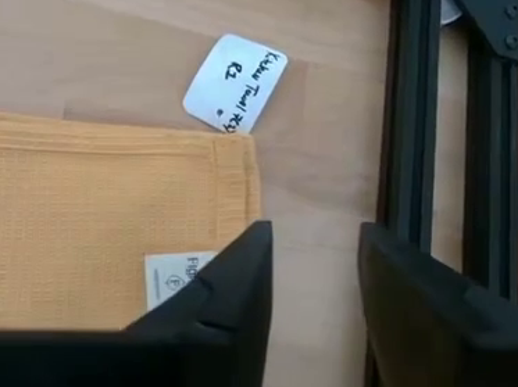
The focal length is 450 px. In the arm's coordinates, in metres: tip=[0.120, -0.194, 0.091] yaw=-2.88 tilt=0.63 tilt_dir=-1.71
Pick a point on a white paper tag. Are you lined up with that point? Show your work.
White paper tag: at (236, 85)
Spot straight below the gripper: (238, 245)
Gap right in the picture ≈ -0.003 m
Gap up in the picture ≈ 0.076 m
Picture right, in the arm's axes = (cos(yaw), sin(yaw)) = (cos(-2.88), sin(-2.88)) = (-0.966, -0.259)
Picture up, in the arm's axes = (-sin(yaw), cos(yaw)) = (0.259, -0.966)
Move = gap right × picture right + gap up × picture up = -0.003 × (-0.966, -0.259) + 0.076 × (0.259, -0.966) = (0.023, -0.073) m
Target = tip + move = (0.120, -0.194) + (0.023, -0.073) = (0.143, -0.267) m
Length of the move = √(0.023² + (-0.073)²) = 0.077 m
Lined up (within 0.02 m)? 0.077 ≥ 0.02, so no
